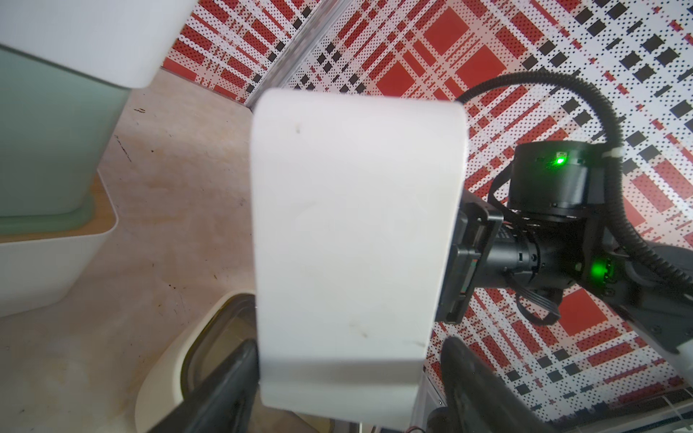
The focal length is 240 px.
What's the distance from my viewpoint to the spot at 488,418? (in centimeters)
About 6.6 cm

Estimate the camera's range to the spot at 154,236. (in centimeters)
About 28.1 cm

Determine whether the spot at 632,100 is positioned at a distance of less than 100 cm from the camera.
Yes

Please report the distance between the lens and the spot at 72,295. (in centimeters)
About 20.2 cm

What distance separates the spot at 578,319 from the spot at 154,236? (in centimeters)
About 70.8 cm

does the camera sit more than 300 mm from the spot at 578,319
Yes

